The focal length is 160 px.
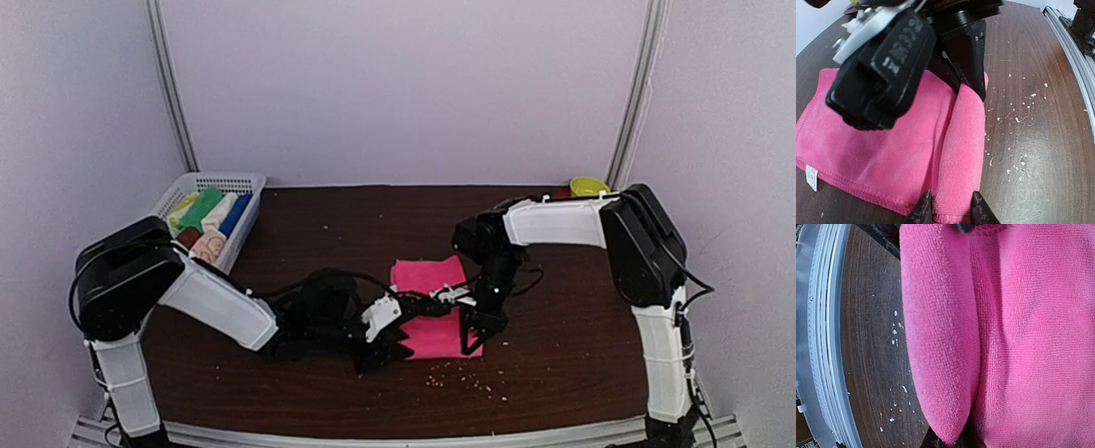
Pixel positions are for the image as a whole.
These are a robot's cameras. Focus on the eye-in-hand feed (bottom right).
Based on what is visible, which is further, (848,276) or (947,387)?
(848,276)

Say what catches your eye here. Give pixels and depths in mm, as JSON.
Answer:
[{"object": "metal rail", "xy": [819, 340], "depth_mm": 208}]

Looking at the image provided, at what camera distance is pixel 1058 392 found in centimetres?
6.1

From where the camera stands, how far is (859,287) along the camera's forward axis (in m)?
0.142

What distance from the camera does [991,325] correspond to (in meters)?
0.071

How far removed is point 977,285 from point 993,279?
1.1 centimetres

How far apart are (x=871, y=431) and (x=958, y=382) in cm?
17.7

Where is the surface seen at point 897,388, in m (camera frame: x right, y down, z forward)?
(-0.043, 0.046, 0.127)

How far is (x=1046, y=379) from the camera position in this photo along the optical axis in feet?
0.209

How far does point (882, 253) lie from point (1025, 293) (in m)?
0.126

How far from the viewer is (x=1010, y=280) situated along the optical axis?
6.8 cm

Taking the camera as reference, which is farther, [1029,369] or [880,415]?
[880,415]

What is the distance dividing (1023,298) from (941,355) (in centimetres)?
4.5

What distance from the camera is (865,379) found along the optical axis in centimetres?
14.9

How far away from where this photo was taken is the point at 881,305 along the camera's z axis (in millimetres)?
127

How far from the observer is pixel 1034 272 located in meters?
0.063

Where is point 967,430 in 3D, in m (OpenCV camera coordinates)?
(0.010, 0.048, 0.069)

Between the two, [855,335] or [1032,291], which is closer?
[1032,291]
